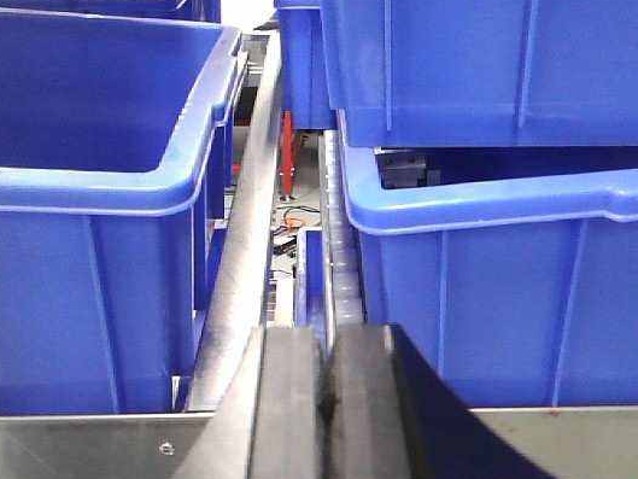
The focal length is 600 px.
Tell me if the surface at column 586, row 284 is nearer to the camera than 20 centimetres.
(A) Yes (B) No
(B) No

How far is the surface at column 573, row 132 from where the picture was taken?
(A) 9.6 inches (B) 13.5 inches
(B) 13.5 inches

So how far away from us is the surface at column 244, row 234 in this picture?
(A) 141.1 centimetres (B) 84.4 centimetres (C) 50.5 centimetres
(C) 50.5 centimetres

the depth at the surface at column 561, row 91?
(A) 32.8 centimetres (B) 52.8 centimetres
(A) 32.8 centimetres

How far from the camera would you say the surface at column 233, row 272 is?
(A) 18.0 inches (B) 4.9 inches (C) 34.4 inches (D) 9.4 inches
(A) 18.0 inches

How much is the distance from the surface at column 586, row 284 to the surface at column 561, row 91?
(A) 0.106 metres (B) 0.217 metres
(A) 0.106 metres

